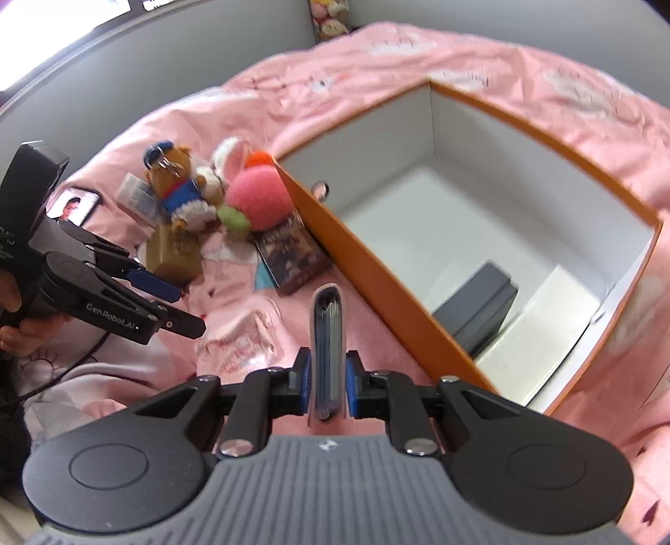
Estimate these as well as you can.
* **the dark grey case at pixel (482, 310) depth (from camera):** 0.201 meters
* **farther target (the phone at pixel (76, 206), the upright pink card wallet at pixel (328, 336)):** the phone
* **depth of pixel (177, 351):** 0.281 meters
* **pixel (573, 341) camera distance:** 0.204 meters
